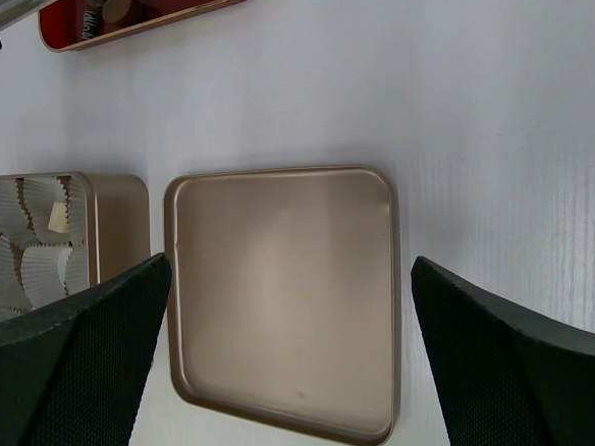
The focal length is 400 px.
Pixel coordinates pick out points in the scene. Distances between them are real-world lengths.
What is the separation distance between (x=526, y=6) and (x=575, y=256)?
5.49 inches

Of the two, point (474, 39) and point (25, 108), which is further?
point (25, 108)

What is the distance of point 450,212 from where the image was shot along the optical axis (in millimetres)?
240

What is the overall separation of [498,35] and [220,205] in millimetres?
216

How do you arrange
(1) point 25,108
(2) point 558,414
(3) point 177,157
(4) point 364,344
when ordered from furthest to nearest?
(1) point 25,108
(3) point 177,157
(4) point 364,344
(2) point 558,414

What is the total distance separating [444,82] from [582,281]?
0.442ft

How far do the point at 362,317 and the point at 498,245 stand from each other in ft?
0.316

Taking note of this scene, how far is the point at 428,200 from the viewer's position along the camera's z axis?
24.5 centimetres

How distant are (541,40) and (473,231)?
0.111m

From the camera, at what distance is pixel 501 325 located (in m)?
0.086

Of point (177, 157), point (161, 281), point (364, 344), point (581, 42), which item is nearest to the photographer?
point (161, 281)

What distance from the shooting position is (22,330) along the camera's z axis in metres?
0.078

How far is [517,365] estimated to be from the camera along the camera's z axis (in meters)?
0.080

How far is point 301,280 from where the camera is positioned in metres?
0.286

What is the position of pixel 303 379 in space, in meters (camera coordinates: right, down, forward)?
(0.004, 0.113, 0.290)

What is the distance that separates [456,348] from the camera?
109mm

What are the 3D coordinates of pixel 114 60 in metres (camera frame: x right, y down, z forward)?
(-0.164, -0.145, 0.351)

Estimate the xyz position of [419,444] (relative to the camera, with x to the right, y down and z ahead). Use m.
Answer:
(0.079, 0.143, 0.257)

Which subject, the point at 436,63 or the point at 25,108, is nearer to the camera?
the point at 436,63

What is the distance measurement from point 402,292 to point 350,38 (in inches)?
6.66

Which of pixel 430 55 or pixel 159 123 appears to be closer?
pixel 430 55

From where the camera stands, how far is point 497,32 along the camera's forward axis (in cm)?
22.3

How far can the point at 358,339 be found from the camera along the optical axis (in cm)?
27.0
